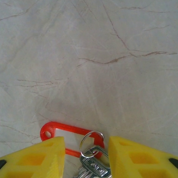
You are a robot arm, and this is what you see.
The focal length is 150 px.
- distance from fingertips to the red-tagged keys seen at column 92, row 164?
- 2.1 centimeters
